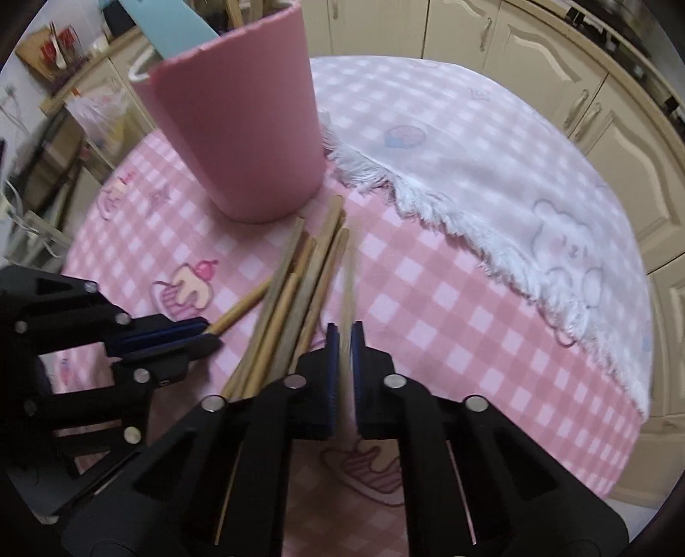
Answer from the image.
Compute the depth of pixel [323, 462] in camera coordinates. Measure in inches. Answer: 4.1 inches
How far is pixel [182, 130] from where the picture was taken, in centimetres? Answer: 8.0 centimetres
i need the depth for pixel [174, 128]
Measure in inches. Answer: 3.1 inches
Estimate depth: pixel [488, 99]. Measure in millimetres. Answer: 188 millimetres
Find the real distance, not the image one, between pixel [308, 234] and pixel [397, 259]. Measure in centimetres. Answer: 5.2 centimetres
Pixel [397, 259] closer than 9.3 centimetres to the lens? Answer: No
